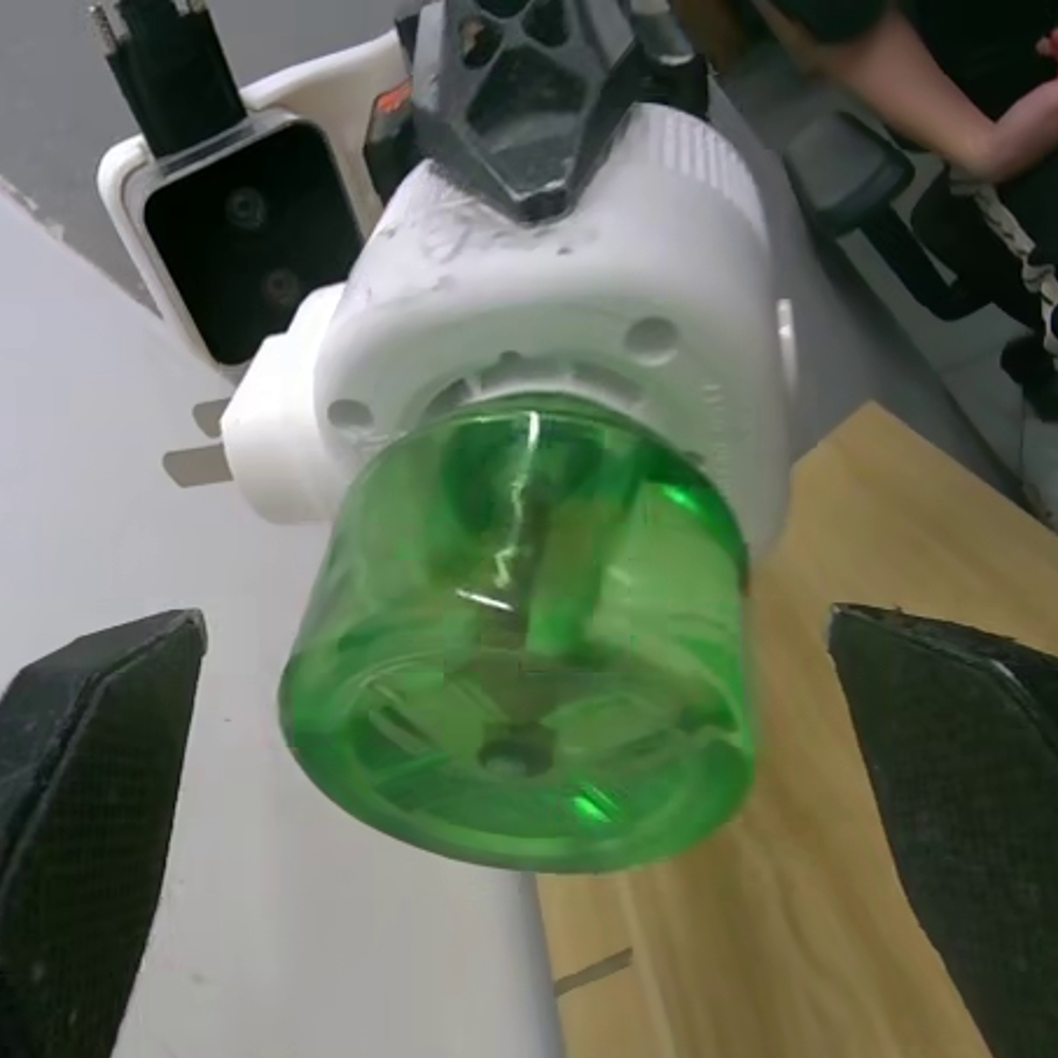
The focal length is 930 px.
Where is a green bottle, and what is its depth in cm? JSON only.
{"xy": [514, 683], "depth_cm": 8.5}
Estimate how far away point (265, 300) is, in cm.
19.0
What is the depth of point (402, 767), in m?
0.095
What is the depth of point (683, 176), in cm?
10.7
